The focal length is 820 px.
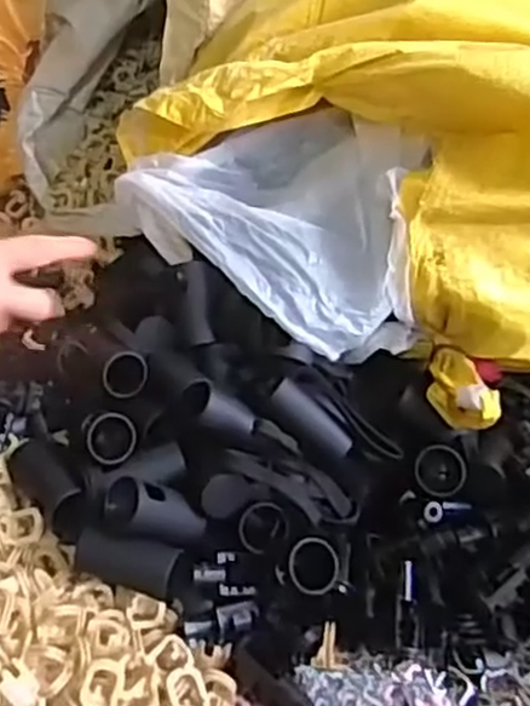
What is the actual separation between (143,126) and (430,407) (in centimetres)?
29.9

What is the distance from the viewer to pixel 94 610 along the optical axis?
508 millimetres

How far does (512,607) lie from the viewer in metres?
0.53

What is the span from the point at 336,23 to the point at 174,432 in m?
0.31

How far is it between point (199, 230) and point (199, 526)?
19.7 centimetres

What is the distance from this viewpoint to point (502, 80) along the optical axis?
501 mm

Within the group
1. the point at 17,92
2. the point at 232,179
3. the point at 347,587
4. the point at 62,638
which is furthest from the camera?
the point at 17,92

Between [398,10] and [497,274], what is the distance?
0.659 feet

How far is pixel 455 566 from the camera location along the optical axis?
21.09 inches

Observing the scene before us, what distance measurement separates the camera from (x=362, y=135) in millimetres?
605

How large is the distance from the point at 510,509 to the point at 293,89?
314 millimetres

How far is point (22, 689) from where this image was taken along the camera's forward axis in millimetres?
451

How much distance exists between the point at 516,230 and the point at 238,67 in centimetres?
21.6

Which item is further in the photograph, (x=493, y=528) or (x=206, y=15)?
(x=206, y=15)

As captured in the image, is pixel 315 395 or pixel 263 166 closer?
pixel 315 395

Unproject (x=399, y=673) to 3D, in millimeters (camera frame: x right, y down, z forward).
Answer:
(79, 187, 522)

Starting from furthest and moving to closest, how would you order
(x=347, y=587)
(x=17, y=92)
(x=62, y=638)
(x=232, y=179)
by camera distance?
(x=17, y=92), (x=232, y=179), (x=347, y=587), (x=62, y=638)

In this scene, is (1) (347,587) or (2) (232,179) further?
(2) (232,179)

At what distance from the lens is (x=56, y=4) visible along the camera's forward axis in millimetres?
754

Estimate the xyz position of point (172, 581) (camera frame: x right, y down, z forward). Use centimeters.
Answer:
(-5.5, 13.1, 50.1)

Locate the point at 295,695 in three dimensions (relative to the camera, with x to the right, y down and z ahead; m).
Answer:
(0.016, 0.193, 0.503)

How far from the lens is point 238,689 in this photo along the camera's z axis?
50.5cm

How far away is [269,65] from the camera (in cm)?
54.3
